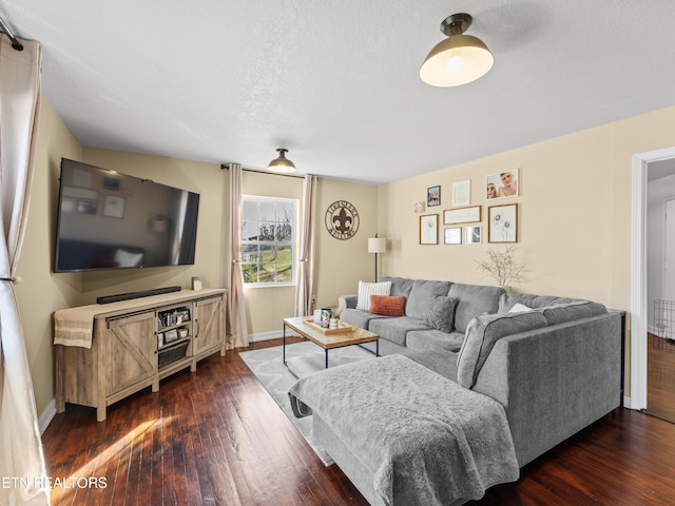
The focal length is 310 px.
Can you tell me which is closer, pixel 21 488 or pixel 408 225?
pixel 21 488

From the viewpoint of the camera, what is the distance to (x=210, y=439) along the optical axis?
223cm

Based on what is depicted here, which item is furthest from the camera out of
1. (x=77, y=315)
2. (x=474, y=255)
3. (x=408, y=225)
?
(x=408, y=225)

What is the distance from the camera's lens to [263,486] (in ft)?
5.87

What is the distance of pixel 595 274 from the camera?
292 cm

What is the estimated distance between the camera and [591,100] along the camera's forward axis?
240cm

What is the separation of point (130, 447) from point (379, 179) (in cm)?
449

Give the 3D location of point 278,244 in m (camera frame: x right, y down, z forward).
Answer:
(-0.91, -0.14, 4.89)

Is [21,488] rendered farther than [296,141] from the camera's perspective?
No

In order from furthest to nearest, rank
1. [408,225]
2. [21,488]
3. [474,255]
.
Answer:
[408,225] > [474,255] > [21,488]

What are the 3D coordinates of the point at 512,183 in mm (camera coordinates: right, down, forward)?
(1994, -789, 3574)

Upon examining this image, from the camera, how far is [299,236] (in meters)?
4.93

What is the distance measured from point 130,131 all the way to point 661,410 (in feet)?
17.5

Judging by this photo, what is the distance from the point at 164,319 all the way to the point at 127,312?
513mm

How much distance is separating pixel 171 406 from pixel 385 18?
3.23 m

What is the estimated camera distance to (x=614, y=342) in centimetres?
246

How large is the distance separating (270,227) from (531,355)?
3.81 m

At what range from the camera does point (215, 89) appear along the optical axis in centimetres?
226

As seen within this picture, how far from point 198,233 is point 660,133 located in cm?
483

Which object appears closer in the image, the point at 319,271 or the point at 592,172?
the point at 592,172

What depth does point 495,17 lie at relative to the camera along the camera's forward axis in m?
1.54

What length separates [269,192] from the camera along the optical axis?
469 centimetres

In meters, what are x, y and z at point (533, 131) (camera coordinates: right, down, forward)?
(1.89, -1.18, 3.02)
